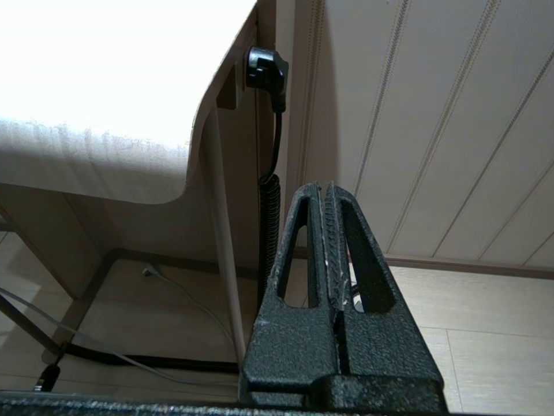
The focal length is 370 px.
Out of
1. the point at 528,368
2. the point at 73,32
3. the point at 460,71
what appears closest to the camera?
the point at 73,32

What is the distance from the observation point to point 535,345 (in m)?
0.834

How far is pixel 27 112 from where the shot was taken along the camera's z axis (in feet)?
0.753

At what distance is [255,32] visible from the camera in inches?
13.15

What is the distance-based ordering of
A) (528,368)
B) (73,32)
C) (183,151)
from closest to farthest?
1. (183,151)
2. (73,32)
3. (528,368)

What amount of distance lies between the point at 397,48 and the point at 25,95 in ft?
1.646

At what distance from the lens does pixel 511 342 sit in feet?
2.756

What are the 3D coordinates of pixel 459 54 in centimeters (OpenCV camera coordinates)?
(27.6, -23.3, 55.0)

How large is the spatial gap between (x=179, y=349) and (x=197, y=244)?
0.246 meters

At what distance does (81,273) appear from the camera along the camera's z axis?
912 millimetres

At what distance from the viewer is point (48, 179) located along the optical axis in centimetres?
25.1

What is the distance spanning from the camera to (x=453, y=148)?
679 millimetres

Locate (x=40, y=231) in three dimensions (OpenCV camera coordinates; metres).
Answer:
(-0.480, 0.047, 0.763)

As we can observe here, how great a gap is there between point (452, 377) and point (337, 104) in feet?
2.135

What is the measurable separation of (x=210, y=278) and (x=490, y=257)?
701mm

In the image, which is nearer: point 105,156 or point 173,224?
point 105,156

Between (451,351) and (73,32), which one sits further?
(451,351)

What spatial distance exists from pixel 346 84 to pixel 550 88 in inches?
12.53

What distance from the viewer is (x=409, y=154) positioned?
0.707 metres

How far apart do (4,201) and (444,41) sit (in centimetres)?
77.2

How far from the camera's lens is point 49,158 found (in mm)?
234

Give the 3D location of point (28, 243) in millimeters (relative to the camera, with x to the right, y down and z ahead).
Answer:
(-490, 70, 742)

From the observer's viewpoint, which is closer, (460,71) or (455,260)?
(460,71)
